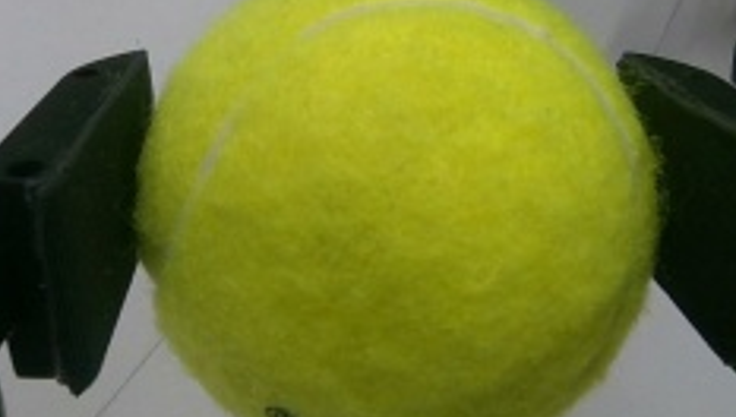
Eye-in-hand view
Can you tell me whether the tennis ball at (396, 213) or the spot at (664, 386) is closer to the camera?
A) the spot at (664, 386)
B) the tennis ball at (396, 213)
B)
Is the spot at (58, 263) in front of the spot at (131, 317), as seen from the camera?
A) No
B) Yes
B)
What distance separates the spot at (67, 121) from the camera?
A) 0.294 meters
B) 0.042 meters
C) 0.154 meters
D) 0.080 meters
D)
